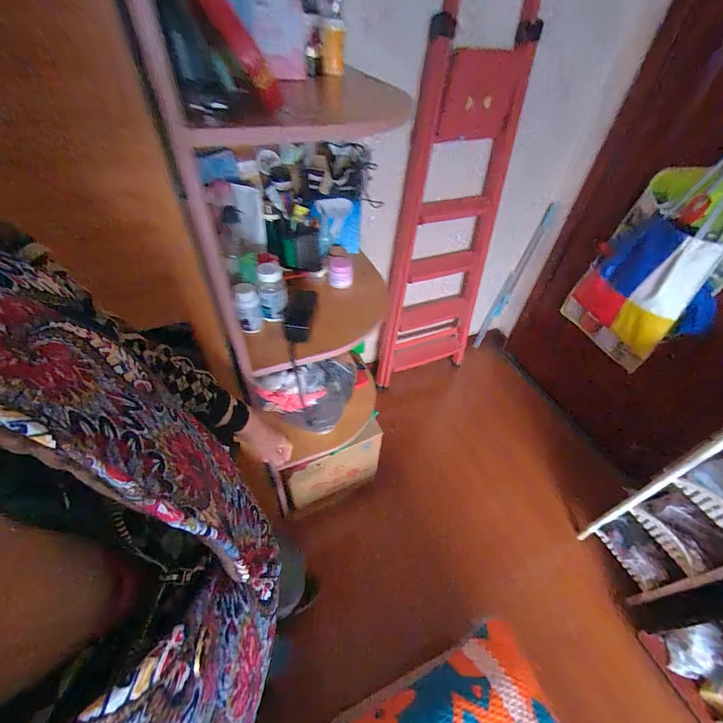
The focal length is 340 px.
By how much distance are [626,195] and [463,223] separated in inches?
25.91

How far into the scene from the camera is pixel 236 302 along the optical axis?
69.4 cm

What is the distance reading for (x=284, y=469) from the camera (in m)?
1.01

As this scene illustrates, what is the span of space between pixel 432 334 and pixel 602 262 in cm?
76.4

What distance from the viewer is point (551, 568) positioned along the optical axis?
1.42 metres

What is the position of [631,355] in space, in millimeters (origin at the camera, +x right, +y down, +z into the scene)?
(1003, -22, 1278)

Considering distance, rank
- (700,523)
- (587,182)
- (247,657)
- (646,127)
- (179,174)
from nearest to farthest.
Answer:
(247,657) → (179,174) → (700,523) → (646,127) → (587,182)

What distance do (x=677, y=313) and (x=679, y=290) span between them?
2.89 inches

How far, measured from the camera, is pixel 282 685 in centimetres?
132.8

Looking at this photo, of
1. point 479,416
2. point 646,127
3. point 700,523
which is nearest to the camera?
point 700,523

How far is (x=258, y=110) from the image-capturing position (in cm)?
49.1

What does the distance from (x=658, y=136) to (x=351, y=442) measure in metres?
1.47

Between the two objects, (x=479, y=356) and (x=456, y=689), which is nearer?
(x=456, y=689)

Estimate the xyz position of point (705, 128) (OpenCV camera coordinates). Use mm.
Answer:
(1088, -739, 1089)

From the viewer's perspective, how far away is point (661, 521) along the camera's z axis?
102.8 cm

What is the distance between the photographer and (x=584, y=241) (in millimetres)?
1531

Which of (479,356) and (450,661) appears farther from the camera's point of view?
(479,356)

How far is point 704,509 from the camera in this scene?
2.978 ft

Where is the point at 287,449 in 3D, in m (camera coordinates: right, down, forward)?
(-0.145, 0.174, 0.675)

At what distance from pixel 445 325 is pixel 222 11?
1529 mm

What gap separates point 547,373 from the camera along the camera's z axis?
1.87m

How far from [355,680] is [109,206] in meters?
1.75

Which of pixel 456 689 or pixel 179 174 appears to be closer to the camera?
pixel 179 174
